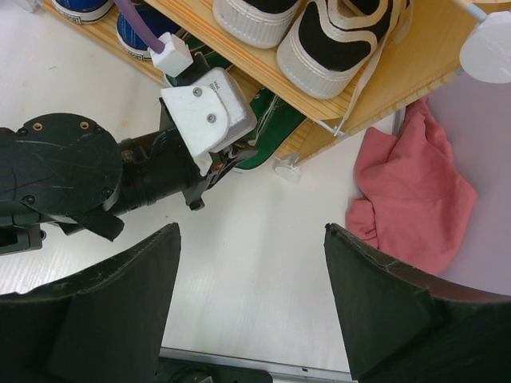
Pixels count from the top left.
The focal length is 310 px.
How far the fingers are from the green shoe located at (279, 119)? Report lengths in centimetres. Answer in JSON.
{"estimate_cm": 27.5}
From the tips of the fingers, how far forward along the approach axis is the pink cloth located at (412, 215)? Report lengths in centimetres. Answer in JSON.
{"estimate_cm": 17.3}
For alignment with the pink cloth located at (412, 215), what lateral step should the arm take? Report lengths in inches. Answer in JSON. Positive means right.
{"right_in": 9.0}
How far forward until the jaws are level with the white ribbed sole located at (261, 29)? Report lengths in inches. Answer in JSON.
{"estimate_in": 8.1}
